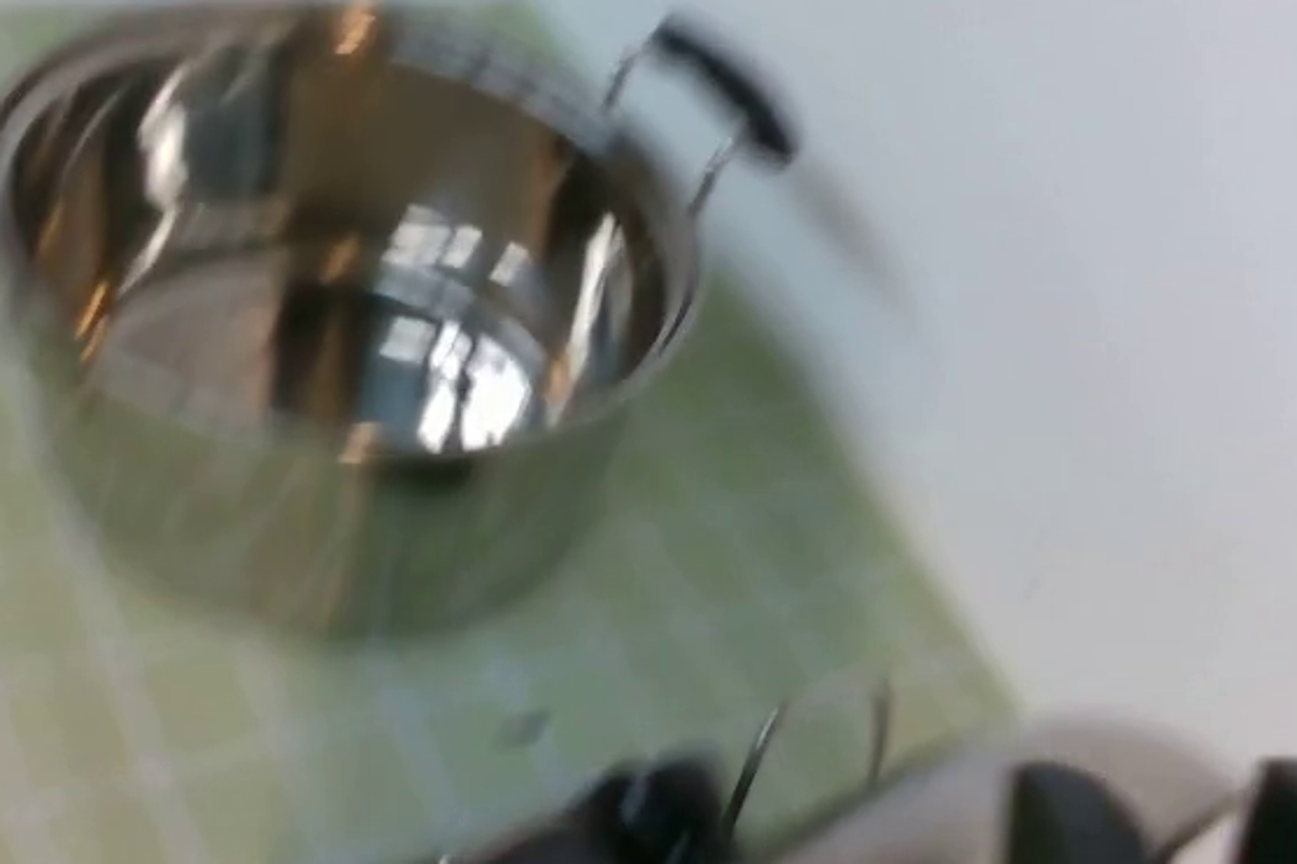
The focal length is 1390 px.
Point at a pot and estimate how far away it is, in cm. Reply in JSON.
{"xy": [350, 280], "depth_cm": 60.1}
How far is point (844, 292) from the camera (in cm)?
62.6
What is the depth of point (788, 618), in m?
0.558
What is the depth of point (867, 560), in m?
0.590
